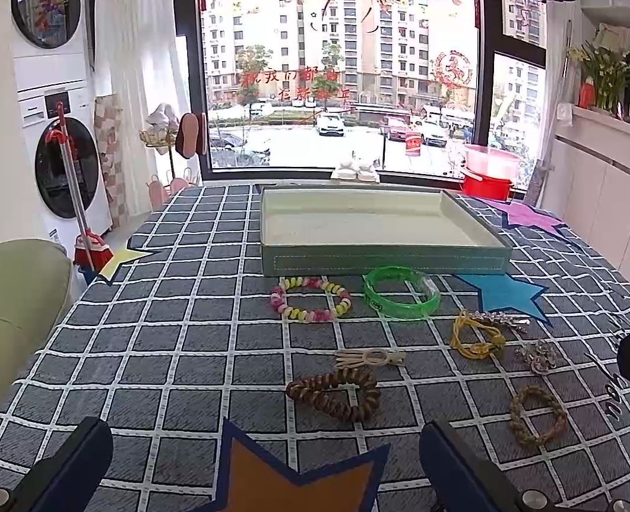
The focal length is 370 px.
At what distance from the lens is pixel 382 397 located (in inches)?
9.18

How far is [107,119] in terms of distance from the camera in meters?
1.616

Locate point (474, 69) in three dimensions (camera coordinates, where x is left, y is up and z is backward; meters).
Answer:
(-1.018, 1.194, -1.935)

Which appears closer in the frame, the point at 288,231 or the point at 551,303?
the point at 551,303

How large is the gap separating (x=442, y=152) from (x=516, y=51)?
0.901 metres

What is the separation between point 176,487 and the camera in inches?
6.35

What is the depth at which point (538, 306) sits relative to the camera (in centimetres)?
34.8

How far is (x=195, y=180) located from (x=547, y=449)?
2.142 meters

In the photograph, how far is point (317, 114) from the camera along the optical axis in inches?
83.87

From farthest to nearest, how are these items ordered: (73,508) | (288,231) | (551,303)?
(288,231) → (551,303) → (73,508)

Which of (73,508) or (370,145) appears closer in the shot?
(73,508)

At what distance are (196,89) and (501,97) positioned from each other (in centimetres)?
186.6

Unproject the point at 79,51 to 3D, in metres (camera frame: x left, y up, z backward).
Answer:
(1.094, 1.087, -1.345)

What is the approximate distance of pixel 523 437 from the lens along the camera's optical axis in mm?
197

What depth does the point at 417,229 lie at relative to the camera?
494mm

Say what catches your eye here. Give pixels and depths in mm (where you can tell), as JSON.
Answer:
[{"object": "checked tablecloth", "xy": [154, 337], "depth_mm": 277}, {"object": "dark brown bead bracelet", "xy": [334, 393]}]

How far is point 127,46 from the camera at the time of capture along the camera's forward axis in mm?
1637

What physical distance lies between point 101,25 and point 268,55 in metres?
1.021
